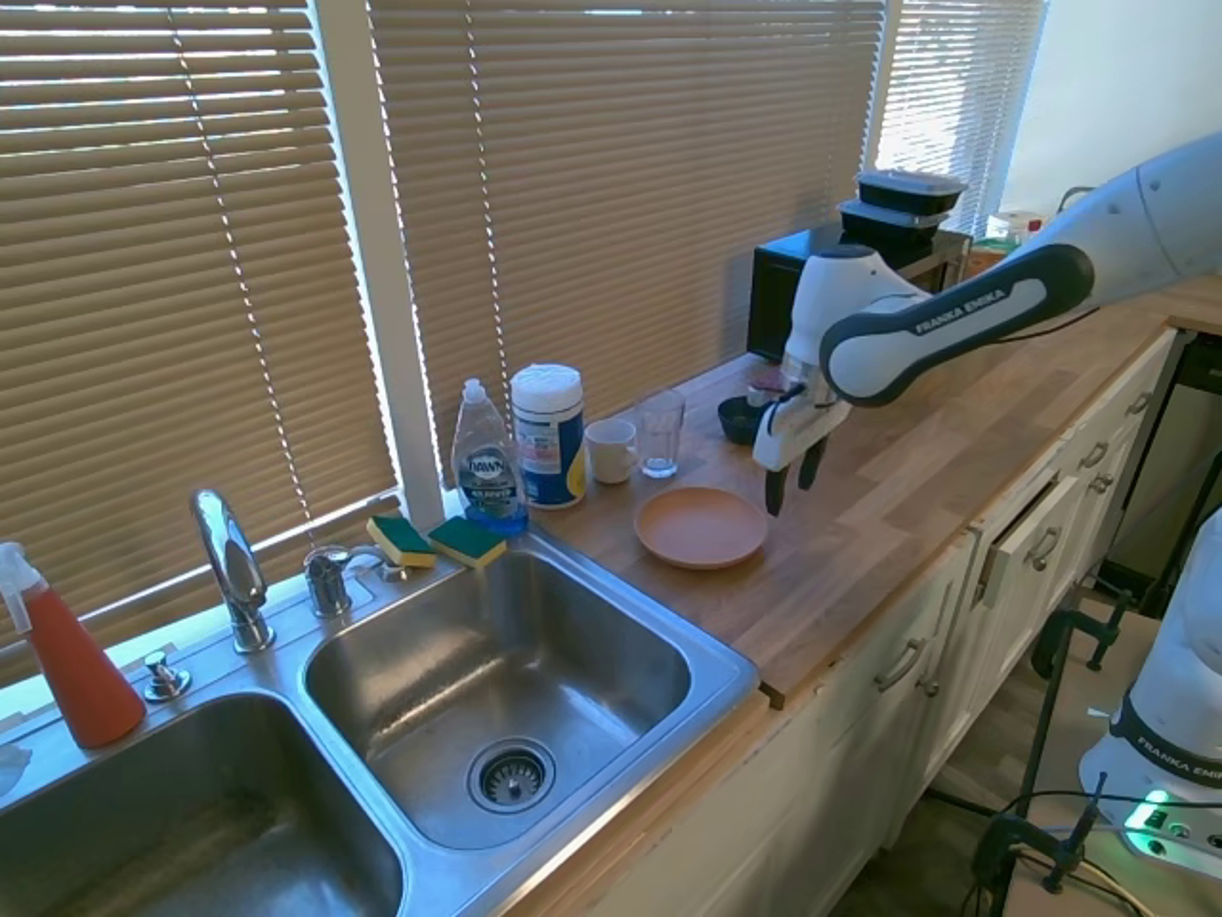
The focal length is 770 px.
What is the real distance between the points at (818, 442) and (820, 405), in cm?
10.6
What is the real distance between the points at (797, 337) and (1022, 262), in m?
0.276
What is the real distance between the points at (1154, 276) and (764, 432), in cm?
40.7
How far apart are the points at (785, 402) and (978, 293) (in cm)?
26.4
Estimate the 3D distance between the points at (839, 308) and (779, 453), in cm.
18.4
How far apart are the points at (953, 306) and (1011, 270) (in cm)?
5.6
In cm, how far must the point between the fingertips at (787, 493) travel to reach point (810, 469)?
4.9
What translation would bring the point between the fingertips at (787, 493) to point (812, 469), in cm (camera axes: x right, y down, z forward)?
3.6, -3.4, 0.6
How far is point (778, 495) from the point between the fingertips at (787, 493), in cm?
6.0
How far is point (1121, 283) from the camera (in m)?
0.671
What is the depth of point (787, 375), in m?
0.941
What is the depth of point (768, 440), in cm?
92.5
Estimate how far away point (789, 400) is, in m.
0.925
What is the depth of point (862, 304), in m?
0.867
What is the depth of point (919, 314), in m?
0.739
